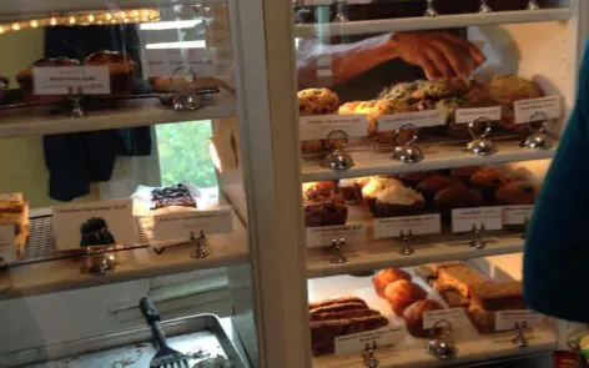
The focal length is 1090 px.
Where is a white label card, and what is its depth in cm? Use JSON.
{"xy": [94, 225], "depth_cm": 132.2}
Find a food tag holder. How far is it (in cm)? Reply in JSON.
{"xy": [185, 94], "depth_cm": 132.2}
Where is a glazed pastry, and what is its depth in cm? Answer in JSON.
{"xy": [29, 79], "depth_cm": 129.5}
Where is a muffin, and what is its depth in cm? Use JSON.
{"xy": [316, 107], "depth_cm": 141.6}
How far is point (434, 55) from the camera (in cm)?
152.0
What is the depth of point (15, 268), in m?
1.323
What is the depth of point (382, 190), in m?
1.492
